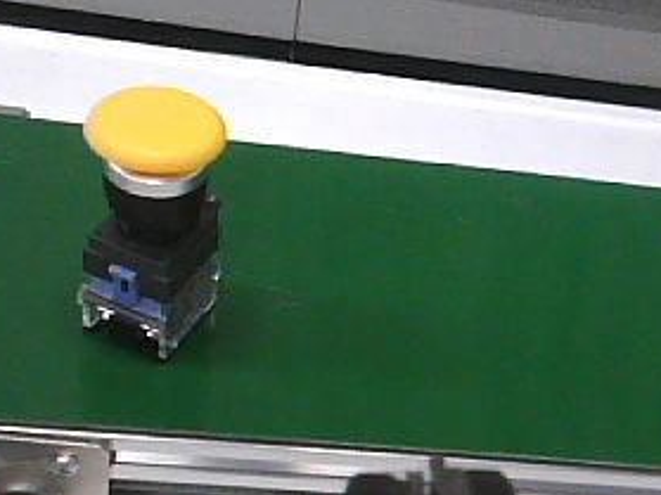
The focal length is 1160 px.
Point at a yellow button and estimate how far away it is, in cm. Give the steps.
Position in the image: (157, 131)
Endpoints: (84, 131), (226, 131)
Span in the image = 226 − 84 = 142 px
Real span ≈ 3.8 cm
Distance = focal length × real span / span in the image = 1160 × 3.8 / 142 = 31.0 cm
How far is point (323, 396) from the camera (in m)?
0.357
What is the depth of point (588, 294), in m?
0.416
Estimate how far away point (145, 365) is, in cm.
35.3
